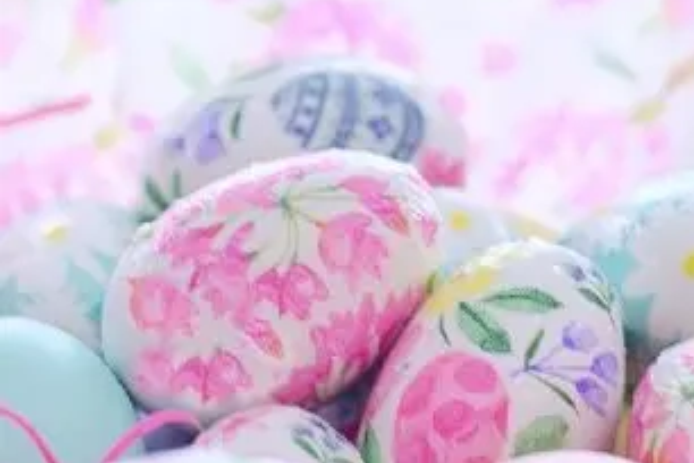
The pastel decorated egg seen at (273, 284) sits 691 mm from the camera.
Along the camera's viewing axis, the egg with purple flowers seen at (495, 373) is 679 mm out.
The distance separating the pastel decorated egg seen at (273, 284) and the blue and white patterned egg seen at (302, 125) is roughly 66 mm.
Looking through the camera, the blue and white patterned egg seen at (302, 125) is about 751 mm away.
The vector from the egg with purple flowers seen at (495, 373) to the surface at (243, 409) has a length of 46 mm.
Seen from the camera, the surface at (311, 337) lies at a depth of 691 mm.
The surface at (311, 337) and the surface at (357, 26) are 147 mm apart.
